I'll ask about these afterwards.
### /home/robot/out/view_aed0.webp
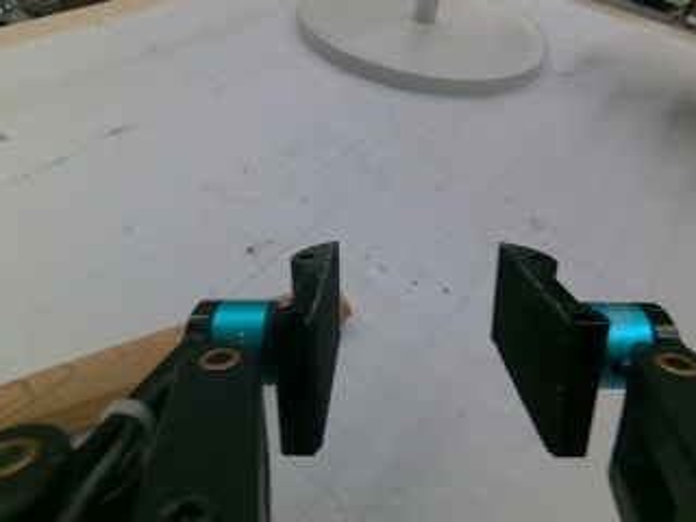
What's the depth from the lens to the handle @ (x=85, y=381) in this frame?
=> 14.8 centimeters
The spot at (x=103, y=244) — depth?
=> 20.9 centimeters
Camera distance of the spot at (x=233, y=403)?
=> 6.2 centimeters
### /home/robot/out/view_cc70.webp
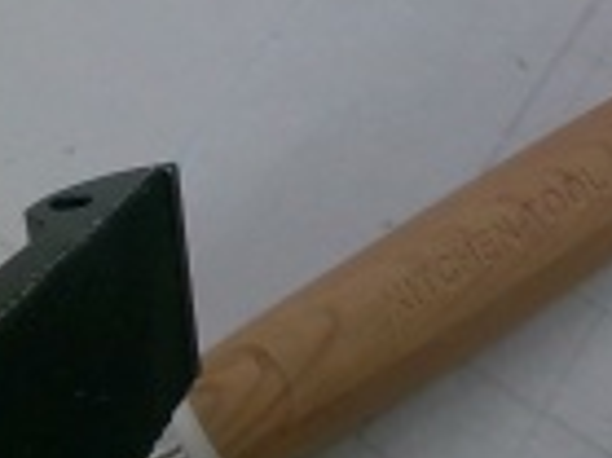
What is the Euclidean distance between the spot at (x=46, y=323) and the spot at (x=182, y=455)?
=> 8.9 centimeters
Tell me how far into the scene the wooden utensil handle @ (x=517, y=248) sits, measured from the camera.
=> 14.6 centimeters
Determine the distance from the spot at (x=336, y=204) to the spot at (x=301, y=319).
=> 2.9 centimeters
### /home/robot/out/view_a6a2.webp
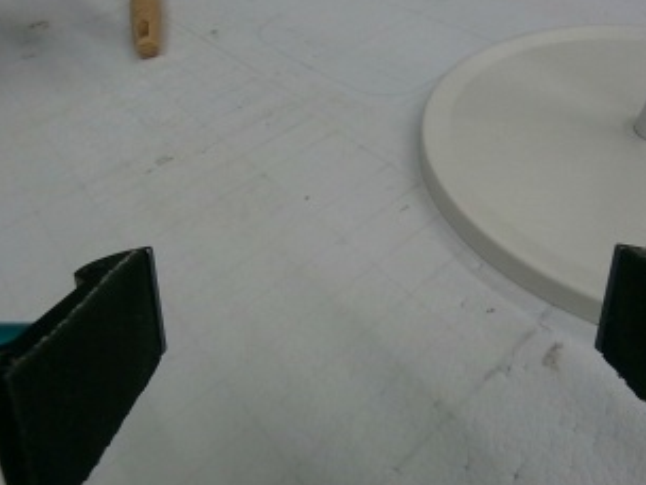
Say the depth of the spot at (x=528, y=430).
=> 13.4 centimeters
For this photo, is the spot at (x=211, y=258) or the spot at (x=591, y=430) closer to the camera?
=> The spot at (x=591, y=430)
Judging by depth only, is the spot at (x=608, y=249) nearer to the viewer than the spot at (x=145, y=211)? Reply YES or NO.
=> YES
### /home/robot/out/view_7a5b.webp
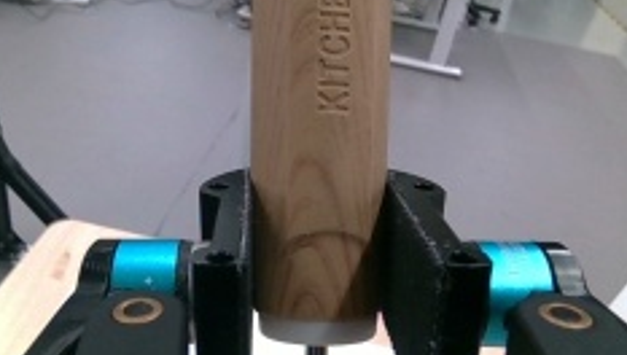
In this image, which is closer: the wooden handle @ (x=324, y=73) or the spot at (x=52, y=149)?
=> The wooden handle @ (x=324, y=73)
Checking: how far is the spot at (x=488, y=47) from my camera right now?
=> 351.5 centimeters
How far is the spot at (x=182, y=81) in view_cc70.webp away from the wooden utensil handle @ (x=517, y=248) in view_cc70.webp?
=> 7.6 centimeters
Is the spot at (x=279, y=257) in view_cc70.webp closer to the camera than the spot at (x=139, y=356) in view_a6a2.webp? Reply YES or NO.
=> NO
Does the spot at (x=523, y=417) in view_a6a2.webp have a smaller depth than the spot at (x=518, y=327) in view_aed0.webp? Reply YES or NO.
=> NO
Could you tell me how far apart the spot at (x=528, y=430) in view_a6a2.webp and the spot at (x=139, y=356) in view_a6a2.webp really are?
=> 11.1 centimeters
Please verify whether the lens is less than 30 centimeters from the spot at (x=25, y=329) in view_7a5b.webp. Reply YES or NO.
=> NO
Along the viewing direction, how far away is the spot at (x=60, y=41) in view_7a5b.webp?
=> 251.3 centimeters
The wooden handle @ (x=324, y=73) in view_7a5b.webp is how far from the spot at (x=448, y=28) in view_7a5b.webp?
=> 297.6 centimeters
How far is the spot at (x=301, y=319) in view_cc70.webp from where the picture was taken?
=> 15.0 centimeters
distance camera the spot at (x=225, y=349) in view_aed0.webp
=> 7.5 centimeters
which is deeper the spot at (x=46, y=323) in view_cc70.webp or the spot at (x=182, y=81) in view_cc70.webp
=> The spot at (x=182, y=81) in view_cc70.webp
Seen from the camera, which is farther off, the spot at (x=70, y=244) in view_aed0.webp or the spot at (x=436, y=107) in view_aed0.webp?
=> The spot at (x=436, y=107) in view_aed0.webp
